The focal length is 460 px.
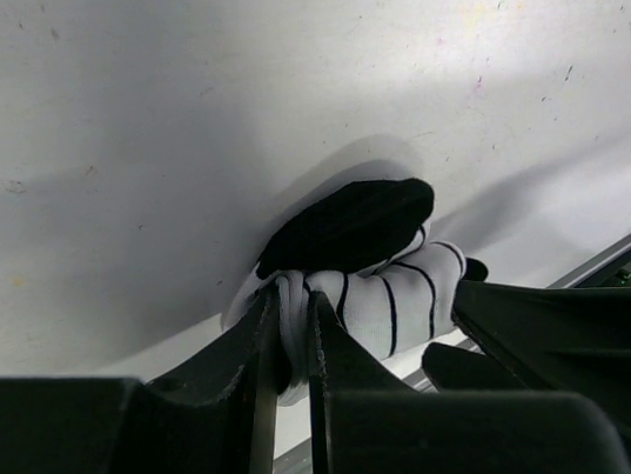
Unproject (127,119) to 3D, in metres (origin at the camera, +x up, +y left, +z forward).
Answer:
(0.025, 0.040, 0.098)

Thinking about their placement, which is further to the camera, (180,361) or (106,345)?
(180,361)

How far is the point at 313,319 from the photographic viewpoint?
0.387 ft

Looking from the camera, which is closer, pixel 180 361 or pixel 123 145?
pixel 123 145

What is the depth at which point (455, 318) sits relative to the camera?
0.520ft

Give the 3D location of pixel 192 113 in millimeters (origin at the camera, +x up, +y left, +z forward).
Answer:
(28, 28, 106)

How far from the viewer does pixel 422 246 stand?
6.84 inches

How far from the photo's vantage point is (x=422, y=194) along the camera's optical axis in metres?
0.16

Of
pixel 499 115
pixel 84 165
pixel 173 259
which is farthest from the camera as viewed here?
pixel 499 115

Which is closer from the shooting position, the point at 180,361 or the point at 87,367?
the point at 87,367

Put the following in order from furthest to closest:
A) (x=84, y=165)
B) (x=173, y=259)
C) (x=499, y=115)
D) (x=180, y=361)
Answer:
(x=499, y=115), (x=180, y=361), (x=173, y=259), (x=84, y=165)

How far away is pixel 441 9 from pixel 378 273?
0.09 metres

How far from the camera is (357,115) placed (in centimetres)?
13.7

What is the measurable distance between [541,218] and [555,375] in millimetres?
161

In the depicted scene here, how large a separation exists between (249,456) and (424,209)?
0.361ft

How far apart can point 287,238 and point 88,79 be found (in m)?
0.07

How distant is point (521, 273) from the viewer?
30.4 cm

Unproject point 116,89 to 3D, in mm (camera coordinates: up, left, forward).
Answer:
(30, 41, 94)

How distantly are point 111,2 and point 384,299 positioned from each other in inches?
4.39

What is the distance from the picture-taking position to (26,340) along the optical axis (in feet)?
0.37

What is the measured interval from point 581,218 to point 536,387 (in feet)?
0.74

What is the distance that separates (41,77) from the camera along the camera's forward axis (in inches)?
3.33

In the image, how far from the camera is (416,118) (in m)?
0.15
